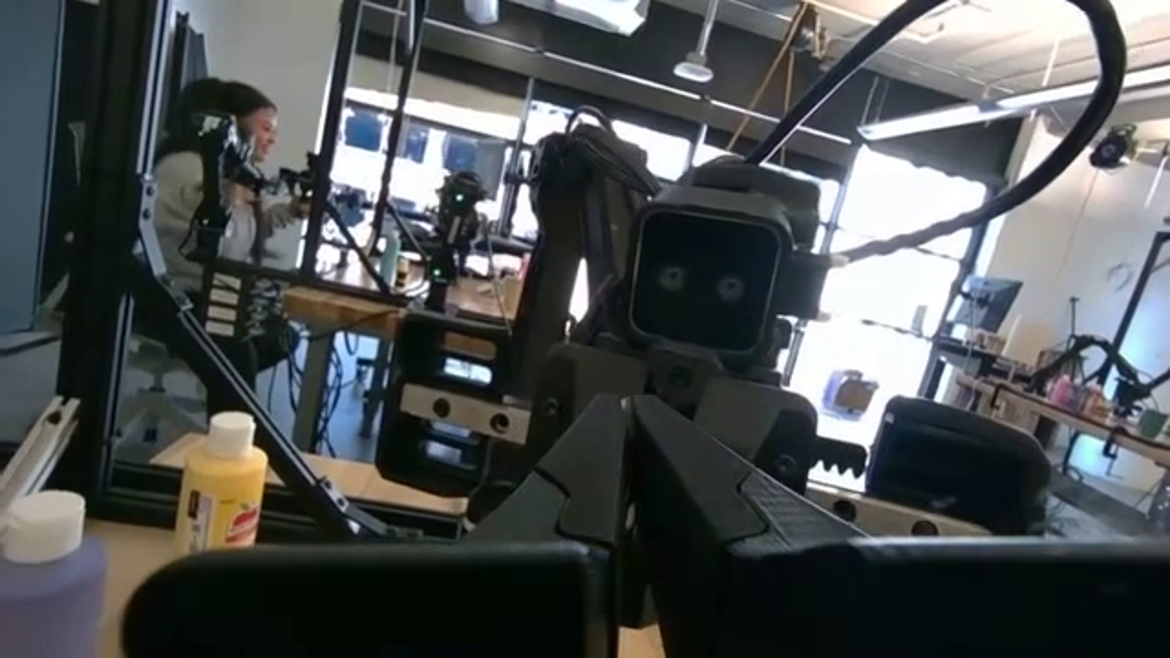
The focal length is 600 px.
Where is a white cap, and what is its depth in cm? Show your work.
Location: (46, 514)
Endpoints: (43, 492), (43, 562)
Size in the image = 562 - 492 = 70 px
Actual size: about 3.2 cm
Distance from the camera = focal length * actual size / size in the image = 600 * 3.2 / 70 = 27.4 cm
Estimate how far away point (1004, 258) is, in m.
4.252
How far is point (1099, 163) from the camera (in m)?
4.023
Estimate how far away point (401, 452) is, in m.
0.196
